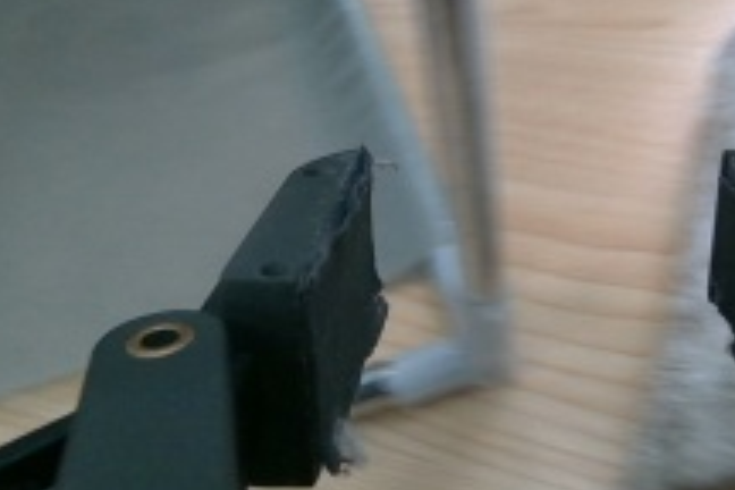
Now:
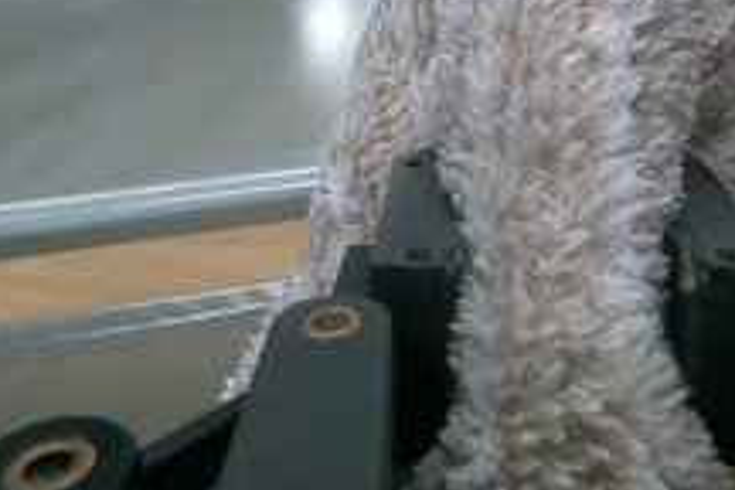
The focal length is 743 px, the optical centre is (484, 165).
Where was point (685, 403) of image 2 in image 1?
moved
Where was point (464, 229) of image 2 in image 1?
moved
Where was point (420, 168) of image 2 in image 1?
on the gripper
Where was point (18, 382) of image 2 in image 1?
out of view
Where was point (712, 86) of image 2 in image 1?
out of view
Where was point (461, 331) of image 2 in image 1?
moved
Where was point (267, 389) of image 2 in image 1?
on the gripper
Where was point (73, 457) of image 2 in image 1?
on the gripper
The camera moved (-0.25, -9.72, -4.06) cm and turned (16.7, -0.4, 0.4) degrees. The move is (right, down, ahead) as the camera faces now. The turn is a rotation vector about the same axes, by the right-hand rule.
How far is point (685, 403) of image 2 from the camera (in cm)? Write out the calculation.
In image 1: it moved, so can't triangulate
Estimated depth ≈ 7.6 cm
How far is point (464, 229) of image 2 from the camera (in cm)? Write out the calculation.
In image 1: it moved, so can't triangulate
Estimated depth ≈ 8.2 cm
